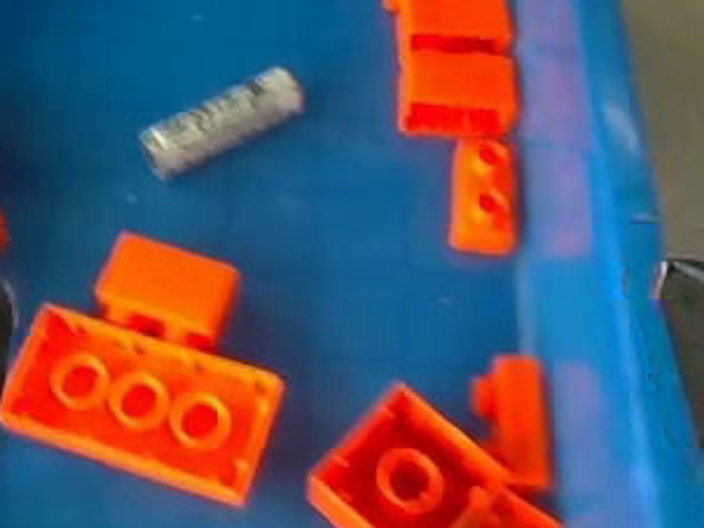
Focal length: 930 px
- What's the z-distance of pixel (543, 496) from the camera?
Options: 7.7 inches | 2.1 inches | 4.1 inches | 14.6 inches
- 7.7 inches
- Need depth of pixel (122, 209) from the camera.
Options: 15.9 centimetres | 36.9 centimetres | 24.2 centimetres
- 24.2 centimetres
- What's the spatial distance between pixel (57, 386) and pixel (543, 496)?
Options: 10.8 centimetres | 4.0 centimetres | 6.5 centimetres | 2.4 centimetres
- 10.8 centimetres
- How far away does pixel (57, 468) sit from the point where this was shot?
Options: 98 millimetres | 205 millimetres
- 205 millimetres
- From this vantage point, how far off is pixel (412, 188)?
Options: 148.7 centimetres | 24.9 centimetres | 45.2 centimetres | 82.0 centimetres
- 24.9 centimetres
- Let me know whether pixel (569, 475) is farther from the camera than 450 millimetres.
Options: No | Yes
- No
